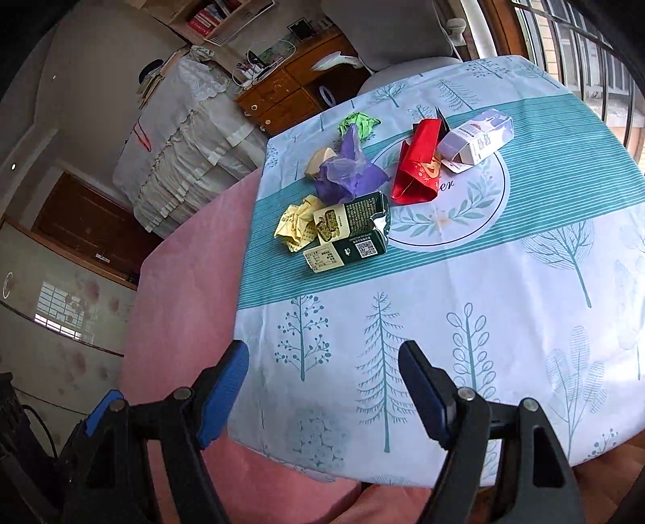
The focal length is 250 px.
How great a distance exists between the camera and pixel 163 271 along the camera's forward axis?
1.121 m

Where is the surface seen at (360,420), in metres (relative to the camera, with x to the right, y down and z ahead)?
(0.036, 0.138, 0.208)

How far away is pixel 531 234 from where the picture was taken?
17.0 cm

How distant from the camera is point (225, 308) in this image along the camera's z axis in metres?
0.638

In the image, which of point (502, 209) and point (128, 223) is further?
point (128, 223)

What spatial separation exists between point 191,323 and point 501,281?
32.88 inches

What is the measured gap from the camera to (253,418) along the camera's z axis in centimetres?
27.9

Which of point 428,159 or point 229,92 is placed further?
point 229,92

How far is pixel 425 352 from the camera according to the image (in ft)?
0.657

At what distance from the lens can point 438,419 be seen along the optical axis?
0.066 m

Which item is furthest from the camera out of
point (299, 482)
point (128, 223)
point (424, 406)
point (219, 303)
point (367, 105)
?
point (128, 223)

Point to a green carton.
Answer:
(350, 238)

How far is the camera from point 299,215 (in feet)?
1.019

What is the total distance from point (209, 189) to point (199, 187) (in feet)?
0.268

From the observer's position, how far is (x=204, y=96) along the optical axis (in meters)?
0.992

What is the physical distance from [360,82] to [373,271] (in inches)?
50.98

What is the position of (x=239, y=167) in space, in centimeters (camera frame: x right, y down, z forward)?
(-52.8, -68.9, 137.6)

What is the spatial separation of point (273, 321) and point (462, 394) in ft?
0.912
